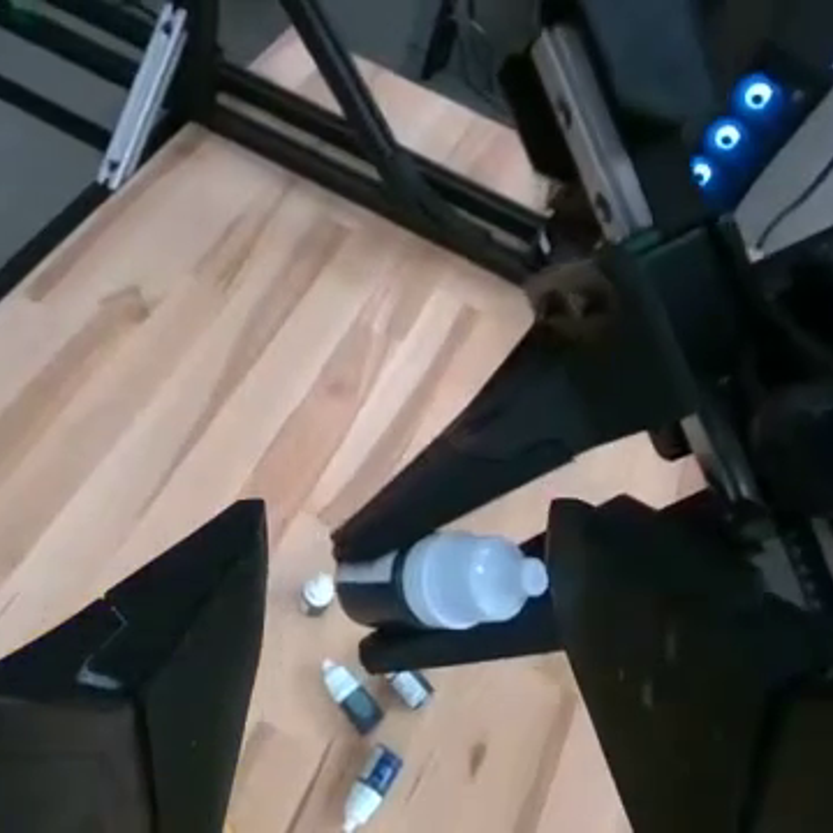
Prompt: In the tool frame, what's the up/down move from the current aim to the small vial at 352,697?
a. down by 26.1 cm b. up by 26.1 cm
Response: a

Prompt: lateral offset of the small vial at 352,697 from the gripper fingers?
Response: left by 1.0 cm

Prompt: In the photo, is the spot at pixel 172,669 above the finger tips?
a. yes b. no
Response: b

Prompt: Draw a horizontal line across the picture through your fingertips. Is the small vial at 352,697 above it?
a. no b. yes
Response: a

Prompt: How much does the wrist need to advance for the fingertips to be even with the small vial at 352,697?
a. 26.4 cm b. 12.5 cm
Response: a

